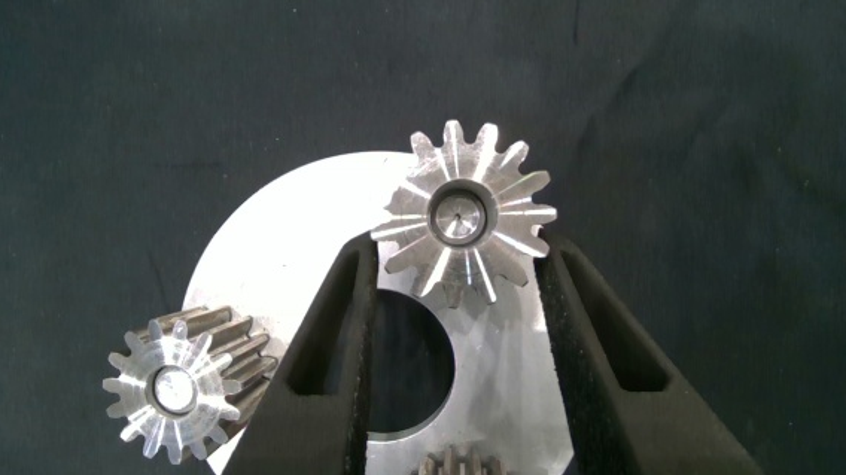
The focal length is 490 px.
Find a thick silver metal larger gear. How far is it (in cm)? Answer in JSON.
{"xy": [465, 210], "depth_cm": 10.6}
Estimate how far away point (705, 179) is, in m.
0.147
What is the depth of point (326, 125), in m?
0.159
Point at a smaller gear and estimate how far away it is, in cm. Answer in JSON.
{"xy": [189, 386], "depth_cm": 13.8}
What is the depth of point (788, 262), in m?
0.147
